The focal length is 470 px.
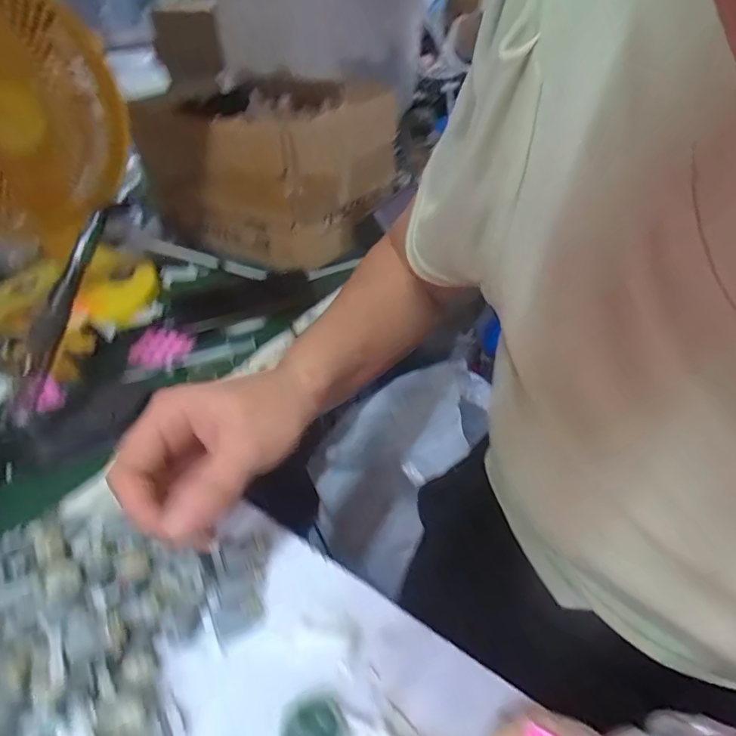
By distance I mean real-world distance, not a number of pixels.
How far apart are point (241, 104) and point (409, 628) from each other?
2.385 feet

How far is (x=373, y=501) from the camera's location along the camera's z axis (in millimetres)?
903

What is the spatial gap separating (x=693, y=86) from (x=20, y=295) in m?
0.67

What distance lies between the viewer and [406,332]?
39.9 cm

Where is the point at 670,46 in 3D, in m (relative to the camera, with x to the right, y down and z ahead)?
(0.111, -0.117, 0.173)

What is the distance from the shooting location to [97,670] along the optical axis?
0.26 metres

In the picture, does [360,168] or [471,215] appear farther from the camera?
[360,168]

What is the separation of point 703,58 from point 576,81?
0.139 ft

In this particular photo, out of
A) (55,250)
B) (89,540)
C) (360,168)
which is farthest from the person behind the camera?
(360,168)

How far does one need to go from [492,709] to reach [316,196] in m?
0.55

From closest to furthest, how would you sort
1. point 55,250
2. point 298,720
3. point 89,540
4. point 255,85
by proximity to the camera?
point 298,720, point 89,540, point 55,250, point 255,85

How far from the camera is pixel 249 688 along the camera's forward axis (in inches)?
11.13

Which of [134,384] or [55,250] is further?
[55,250]

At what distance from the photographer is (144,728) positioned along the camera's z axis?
0.829ft

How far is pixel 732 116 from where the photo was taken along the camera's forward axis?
0.17m

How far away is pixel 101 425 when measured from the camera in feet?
1.39

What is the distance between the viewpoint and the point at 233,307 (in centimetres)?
55.8

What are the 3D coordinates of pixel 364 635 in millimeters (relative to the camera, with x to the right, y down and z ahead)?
(-2, 169, 301)

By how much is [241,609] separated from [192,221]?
1.765 ft

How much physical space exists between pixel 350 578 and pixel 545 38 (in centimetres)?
32.3

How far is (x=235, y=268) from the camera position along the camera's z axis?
62.3cm

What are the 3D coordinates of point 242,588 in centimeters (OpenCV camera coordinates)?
(-8.3, 14.6, 31.4)

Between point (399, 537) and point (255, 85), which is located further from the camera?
point (399, 537)
